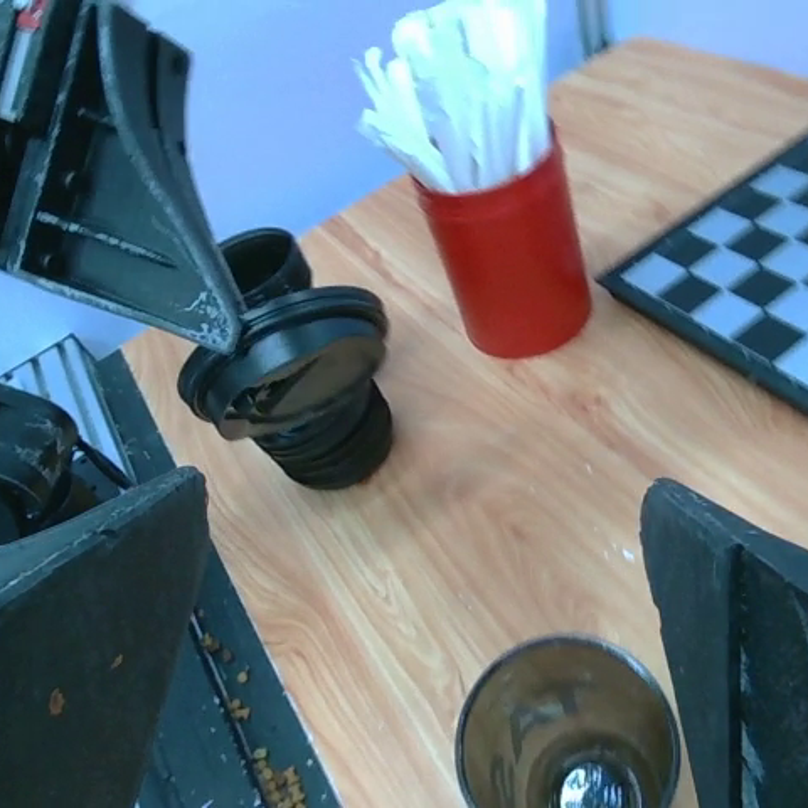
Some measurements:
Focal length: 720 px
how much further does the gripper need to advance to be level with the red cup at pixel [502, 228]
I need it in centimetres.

31.0

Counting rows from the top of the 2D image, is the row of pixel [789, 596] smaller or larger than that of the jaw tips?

Larger.

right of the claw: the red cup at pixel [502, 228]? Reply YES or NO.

YES.

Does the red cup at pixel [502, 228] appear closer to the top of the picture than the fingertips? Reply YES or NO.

YES.

